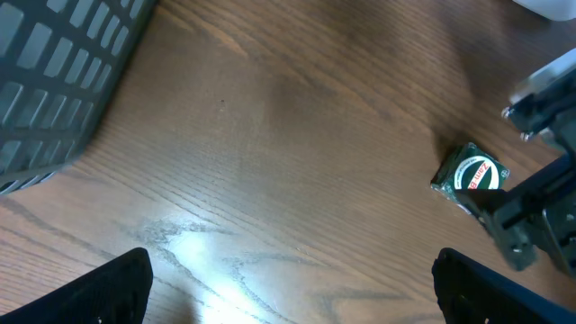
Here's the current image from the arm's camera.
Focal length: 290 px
Does the green packet lie on the left-hand or right-hand side of the gripper? Right.
How far must I push the gripper forward so the fingertips line up with the green packet? Close to 21.8 cm.
